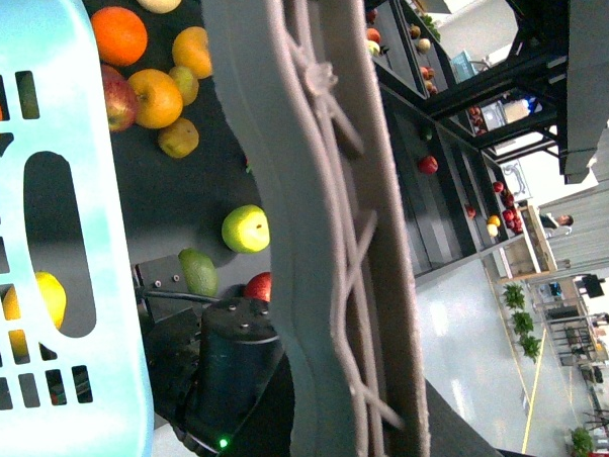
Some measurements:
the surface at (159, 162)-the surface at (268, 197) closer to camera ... the surface at (268, 197)
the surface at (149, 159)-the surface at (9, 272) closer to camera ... the surface at (9, 272)
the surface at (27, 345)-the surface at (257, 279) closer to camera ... the surface at (27, 345)
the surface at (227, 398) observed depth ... 25.0 cm
